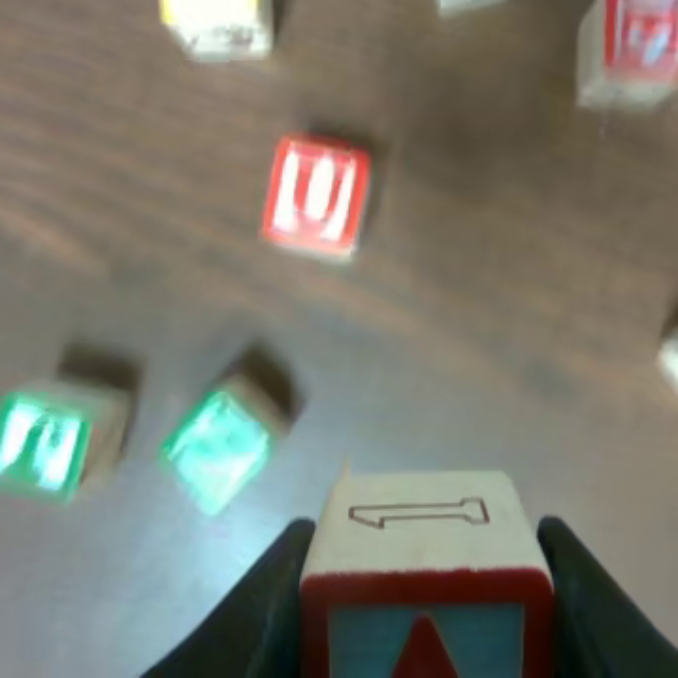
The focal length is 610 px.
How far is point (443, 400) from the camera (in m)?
0.233
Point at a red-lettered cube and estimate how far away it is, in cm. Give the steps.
Pixel: (321, 168)
Edges: (270, 187), (365, 206)
Size in the image = √((365 − 270)² + (206 − 187)²) = 97 px
Actual size ≈ 3.1 cm
Depth = focal length × actual size / size in the image = 610 × 3.1 / 97 = 19.5 cm
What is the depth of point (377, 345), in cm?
23.1
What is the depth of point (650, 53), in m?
0.199
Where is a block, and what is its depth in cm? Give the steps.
Pixel: (424, 573)
Edges: (302, 575), (548, 575)
Size in the image = 548 − 302 = 246 px
Actual size ≈ 2.9 cm
Depth = focal length × actual size / size in the image = 610 × 2.9 / 246 = 7.2 cm
